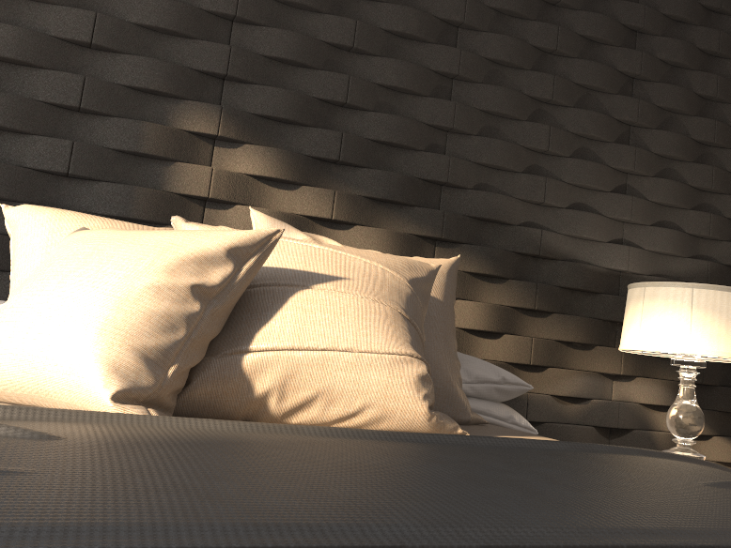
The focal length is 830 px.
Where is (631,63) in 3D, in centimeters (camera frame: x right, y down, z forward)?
(106, -84, 319)

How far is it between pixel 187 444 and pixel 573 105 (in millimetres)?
2444

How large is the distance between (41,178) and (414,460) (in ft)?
5.78

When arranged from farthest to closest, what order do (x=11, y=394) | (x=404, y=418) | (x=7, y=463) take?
(x=404, y=418), (x=11, y=394), (x=7, y=463)

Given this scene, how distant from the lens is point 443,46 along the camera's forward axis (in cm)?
291

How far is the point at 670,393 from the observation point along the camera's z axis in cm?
315

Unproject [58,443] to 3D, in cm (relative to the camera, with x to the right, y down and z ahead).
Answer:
(-34, 19, 97)

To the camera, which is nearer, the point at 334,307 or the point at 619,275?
the point at 334,307

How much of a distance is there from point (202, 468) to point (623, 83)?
9.10 ft

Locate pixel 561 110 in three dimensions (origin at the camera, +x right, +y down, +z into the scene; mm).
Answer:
(751, -629, 3095)

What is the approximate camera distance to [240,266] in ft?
5.17

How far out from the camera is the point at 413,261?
1.97 meters

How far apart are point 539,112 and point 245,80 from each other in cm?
112

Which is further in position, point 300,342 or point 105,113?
point 105,113

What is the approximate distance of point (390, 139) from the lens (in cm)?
281

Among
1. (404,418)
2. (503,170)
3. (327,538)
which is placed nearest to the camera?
(327,538)

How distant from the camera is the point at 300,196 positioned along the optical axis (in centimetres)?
271

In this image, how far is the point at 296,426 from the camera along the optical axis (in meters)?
1.29

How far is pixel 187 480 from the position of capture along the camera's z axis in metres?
0.83

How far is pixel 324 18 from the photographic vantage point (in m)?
2.78

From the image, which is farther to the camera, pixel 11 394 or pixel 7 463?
pixel 11 394

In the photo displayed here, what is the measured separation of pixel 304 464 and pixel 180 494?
232 millimetres

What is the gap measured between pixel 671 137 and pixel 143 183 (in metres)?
2.04
